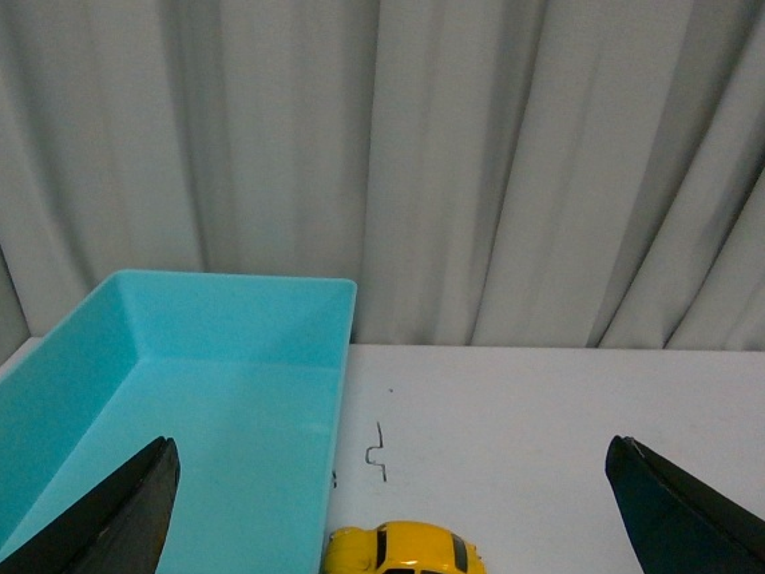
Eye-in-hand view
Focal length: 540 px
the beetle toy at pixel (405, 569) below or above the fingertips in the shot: Below.
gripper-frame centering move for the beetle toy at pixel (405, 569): 3 cm right, 22 cm down.
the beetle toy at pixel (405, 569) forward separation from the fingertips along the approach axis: 13 cm.
